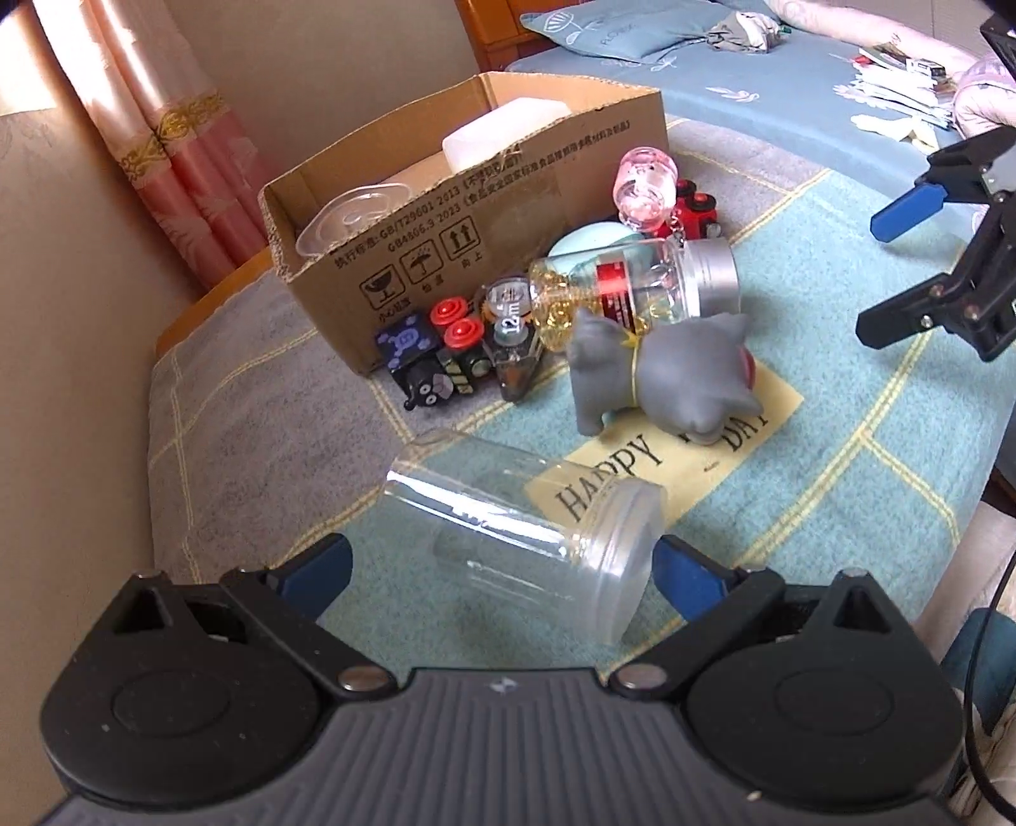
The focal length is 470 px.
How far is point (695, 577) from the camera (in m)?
0.10
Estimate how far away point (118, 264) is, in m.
0.38
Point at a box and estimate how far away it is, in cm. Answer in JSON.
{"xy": [470, 227], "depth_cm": 22.0}
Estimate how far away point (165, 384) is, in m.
0.32
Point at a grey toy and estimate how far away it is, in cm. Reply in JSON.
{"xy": [689, 371], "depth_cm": 15.3}
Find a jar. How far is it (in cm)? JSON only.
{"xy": [647, 282], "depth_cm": 17.9}
